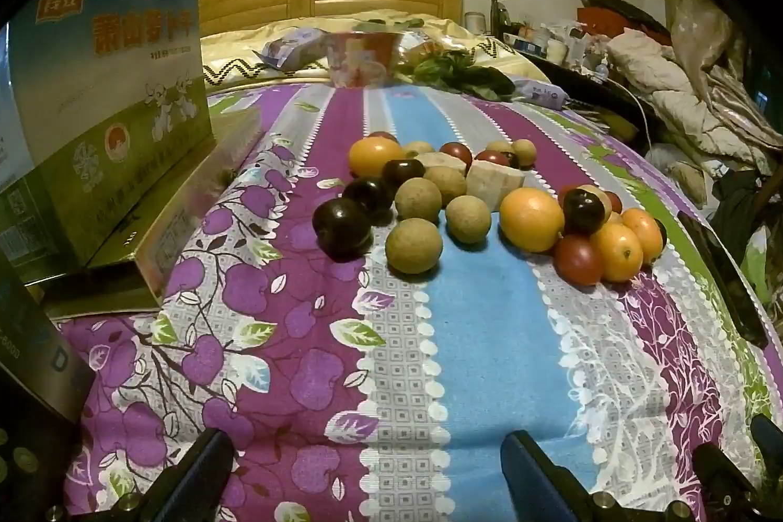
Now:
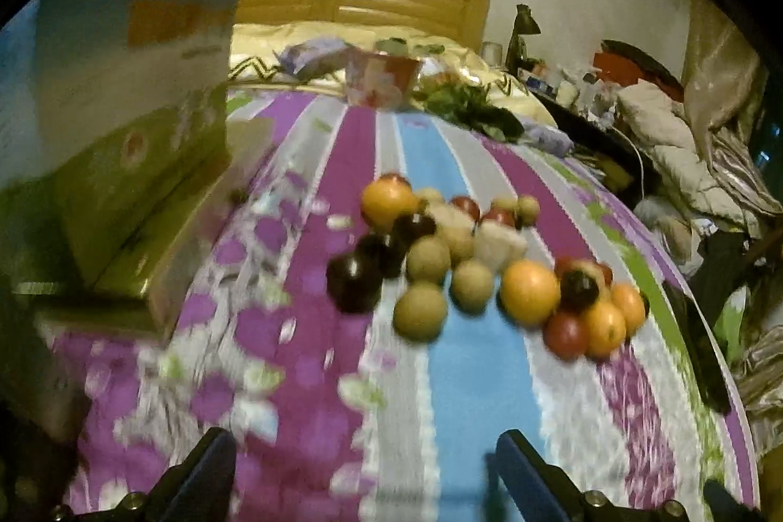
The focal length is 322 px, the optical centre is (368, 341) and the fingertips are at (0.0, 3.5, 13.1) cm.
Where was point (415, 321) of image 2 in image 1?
[407, 253]
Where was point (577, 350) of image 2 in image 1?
[592, 275]
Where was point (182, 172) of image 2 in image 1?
[170, 161]
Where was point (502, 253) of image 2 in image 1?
[497, 185]
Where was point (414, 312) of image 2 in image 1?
[405, 244]
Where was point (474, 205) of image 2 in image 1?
[465, 149]
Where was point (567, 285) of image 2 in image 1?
[570, 208]
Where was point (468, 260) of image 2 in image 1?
[461, 196]
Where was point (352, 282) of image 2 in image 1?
[339, 226]
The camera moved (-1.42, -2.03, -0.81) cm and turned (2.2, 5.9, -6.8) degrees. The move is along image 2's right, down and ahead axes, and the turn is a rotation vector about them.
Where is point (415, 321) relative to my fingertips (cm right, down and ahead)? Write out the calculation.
Match in image 1: (407, 253)
Lens distortion: small
Corrected for the turn = (407, 253) rotated by (-2.2, -5.9, 6.8) degrees = (383, 270)
Parallax in y = 270 − 321 = -51 px
Pixels from centre = 270 − 341 = -71 px
Depth = (focal length × move down − pixels from centre × move ahead) ÷ parallax = (322 × (-2.03) − (-71) × (-0.81)) ÷ (-51) = (-653.66 − 57.51) ÷ (-51) = -711.17 ÷ (-51) = 13.9 cm
Right of the camera = (x − centre x) × depth ÷ focal length = (415 − 368) × 13.9 ÷ 322 = 2.0 cm
Down from the camera = (y − centre y) × depth ÷ focal length = (321 − 341) × 13.9 ÷ 322 = -0.9 cm
Offset = (right, down, depth) − fingertips = (2.0, -0.9, 13.9) − (0.0, 3.5, 13.1) = (2.0, -4.4, 0.8) cm
Between the fingers? no
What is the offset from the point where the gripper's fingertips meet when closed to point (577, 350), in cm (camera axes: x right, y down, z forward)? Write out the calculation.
Match in image 1: (592, 275)
Lens distortion: too large to triangulate
Estimated depth ≈ 15.4 cm
Right of the camera ≈ 11.7 cm
Down from the camera ≈ 0.5 cm
Offset = (right, down, depth) − fingertips = (11.7, 0.5, 15.4) − (0.0, 3.5, 13.1) = (11.7, -3.0, 2.3) cm
Between the fingers? no
